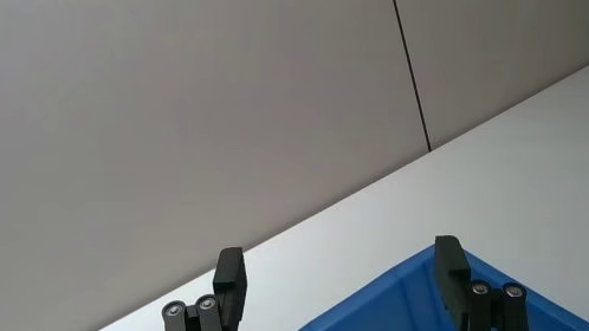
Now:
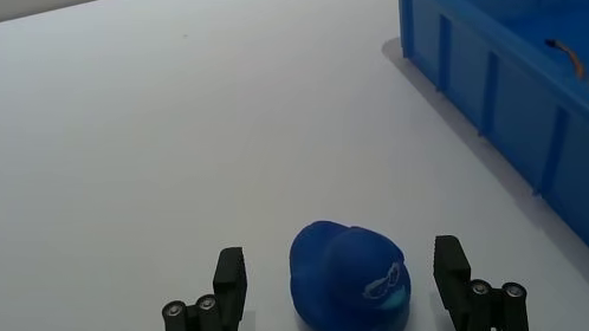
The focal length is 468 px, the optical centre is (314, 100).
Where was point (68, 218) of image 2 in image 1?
out of view
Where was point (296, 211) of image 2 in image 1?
out of view
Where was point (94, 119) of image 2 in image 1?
out of view
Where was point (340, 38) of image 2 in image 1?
out of view
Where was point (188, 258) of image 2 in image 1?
out of view
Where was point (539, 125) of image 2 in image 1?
out of view
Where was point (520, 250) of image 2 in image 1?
out of view
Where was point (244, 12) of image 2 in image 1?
out of view
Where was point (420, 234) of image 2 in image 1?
out of view
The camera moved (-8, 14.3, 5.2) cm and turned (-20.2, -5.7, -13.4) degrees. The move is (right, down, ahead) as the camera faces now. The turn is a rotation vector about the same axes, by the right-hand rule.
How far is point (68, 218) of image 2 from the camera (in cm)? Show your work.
Match in image 1: out of view, so can't triangulate
Depth ≈ 23.7 cm
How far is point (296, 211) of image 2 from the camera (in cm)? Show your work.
Match in image 1: out of view, so can't triangulate
Depth ≈ 22.9 cm
